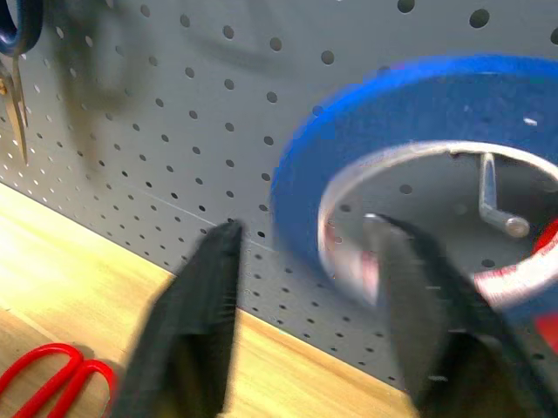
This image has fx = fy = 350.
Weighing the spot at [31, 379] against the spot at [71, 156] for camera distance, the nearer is the spot at [31, 379].
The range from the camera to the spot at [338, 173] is 14.2 cm.
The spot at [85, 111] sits 25.3 cm from the camera.
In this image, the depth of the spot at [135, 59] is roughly 20.1 cm.
